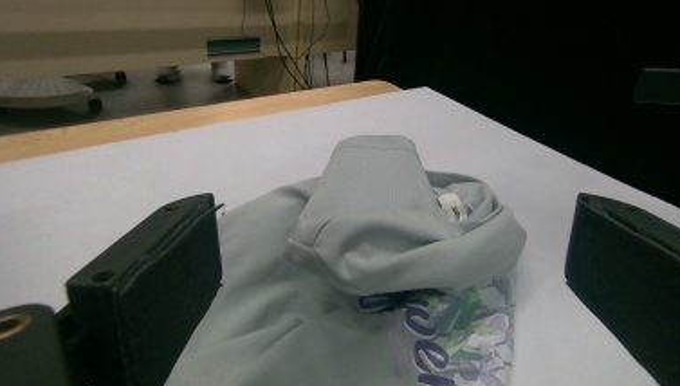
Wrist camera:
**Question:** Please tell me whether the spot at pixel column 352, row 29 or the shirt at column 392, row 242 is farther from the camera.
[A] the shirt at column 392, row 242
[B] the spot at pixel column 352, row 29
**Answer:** [B]

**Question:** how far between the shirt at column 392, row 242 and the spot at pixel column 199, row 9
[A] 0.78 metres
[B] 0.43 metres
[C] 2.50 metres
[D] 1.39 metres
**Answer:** [D]

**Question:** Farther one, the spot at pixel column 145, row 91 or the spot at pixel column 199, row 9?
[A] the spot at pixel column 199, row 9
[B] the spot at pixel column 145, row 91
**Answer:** [B]

